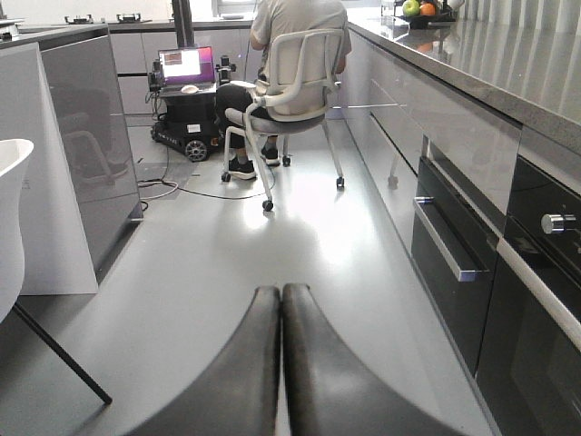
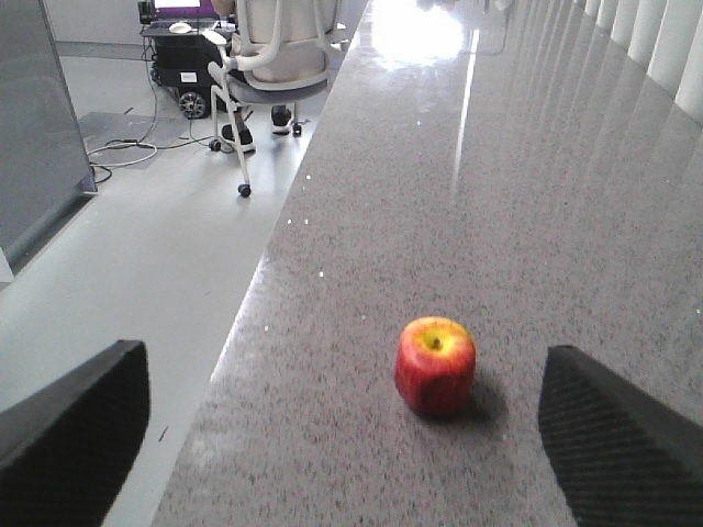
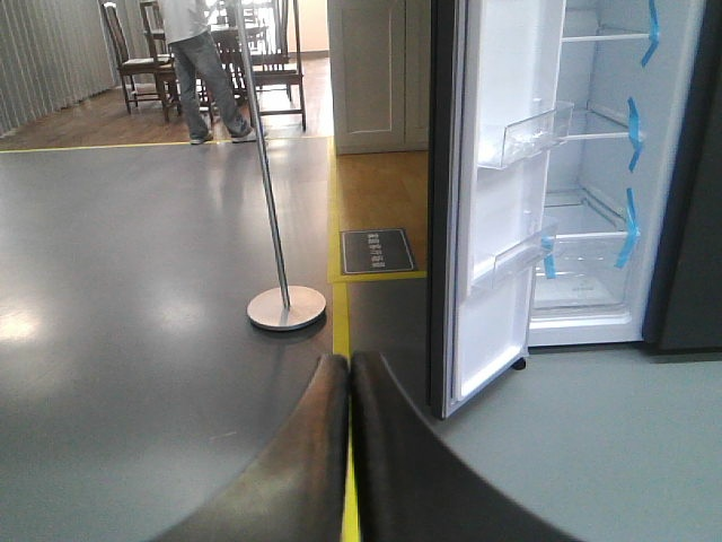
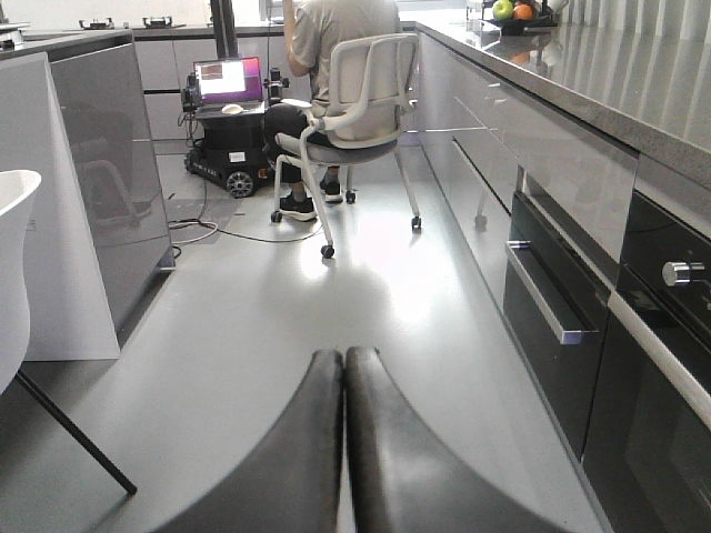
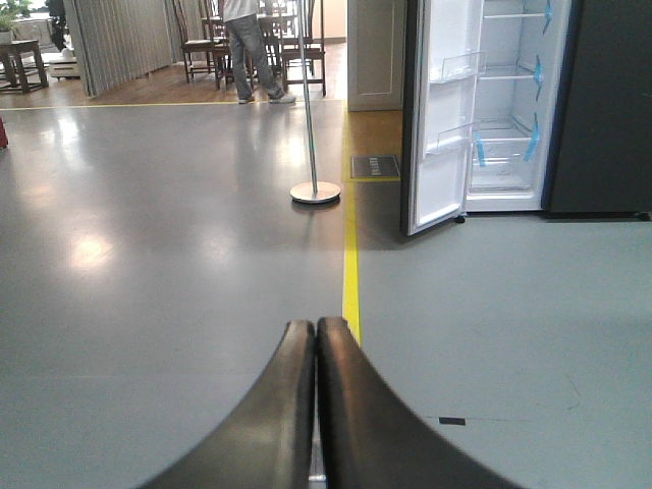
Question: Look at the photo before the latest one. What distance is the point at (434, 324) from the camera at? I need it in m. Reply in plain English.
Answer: 1.83 m.

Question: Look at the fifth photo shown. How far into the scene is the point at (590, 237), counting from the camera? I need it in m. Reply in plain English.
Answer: The camera is 2.12 m from the point at (590, 237).

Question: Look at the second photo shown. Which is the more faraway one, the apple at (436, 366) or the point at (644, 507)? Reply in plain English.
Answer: My answer is the apple at (436, 366).

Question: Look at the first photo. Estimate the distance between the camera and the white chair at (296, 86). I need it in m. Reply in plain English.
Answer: Its depth is about 2.15 m.

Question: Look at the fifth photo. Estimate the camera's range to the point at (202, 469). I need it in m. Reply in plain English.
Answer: Its depth is about 0.06 m.

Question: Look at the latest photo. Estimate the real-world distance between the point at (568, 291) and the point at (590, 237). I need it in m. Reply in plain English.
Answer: roughly 0.48 m

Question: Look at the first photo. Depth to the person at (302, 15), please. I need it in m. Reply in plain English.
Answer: Its depth is about 2.07 m.

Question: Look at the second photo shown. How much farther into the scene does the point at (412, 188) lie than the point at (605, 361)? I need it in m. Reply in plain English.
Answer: The point at (412, 188) is farther by 0.27 m.

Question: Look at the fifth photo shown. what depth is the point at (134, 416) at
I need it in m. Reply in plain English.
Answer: 1.33 m.

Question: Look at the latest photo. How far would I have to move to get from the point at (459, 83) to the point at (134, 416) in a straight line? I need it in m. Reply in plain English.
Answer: That's roughly 1.62 m.

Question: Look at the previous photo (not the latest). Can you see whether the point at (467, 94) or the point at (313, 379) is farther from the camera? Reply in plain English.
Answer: The point at (467, 94) is further.

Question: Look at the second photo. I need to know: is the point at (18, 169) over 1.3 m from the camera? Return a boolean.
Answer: True

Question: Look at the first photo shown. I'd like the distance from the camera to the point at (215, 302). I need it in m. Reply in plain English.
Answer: 1.65 m.

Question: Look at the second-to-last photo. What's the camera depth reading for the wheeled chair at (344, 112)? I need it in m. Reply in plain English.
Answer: Its depth is about 2.20 m.

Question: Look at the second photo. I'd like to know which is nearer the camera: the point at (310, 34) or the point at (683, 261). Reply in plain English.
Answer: The point at (683, 261) is closest.

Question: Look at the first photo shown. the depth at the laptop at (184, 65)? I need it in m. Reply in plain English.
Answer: Depth: 3.05 m.

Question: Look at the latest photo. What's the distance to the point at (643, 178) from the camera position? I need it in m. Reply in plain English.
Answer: About 2.19 m.

